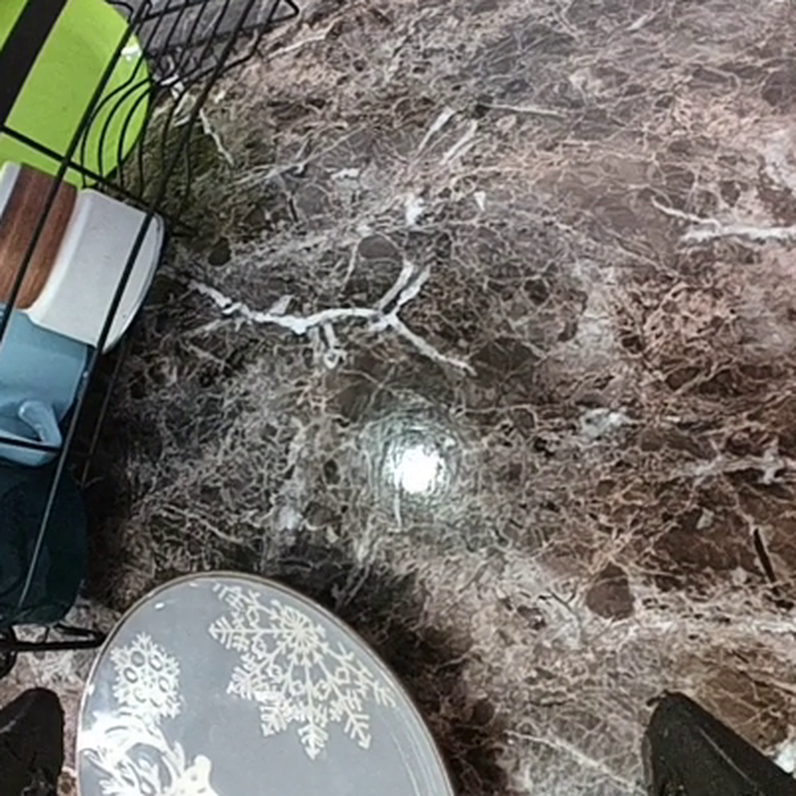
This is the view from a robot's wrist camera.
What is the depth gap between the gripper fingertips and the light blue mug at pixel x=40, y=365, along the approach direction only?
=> Approx. 24.0cm
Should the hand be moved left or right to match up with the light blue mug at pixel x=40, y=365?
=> Left
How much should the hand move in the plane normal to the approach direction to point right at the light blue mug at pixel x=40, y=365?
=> Left by 16.4cm, down by 3.9cm
